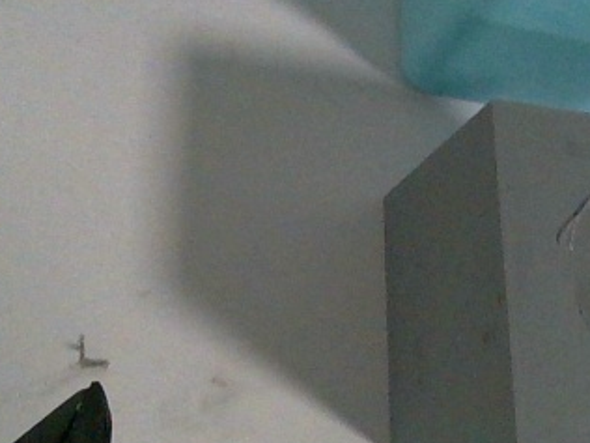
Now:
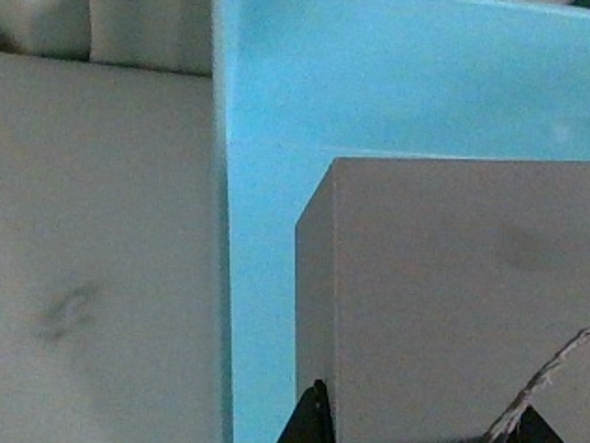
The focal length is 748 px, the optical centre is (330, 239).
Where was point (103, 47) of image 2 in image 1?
out of view
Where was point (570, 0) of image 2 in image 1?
out of view
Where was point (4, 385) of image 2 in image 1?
out of view
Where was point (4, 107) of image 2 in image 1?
out of view
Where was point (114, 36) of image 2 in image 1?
out of view
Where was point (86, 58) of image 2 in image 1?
out of view
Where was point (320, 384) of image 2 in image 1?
on the gripper
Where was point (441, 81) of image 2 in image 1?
out of view
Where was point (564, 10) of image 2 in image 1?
out of view
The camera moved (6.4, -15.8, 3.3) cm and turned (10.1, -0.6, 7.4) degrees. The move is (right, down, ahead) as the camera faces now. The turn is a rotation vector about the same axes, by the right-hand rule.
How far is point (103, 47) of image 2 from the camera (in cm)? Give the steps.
In image 1: out of view, so can't triangulate
Depth ≈ 35.1 cm
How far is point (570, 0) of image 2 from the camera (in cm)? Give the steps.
In image 1: out of view, so can't triangulate
Depth ≈ 32.6 cm
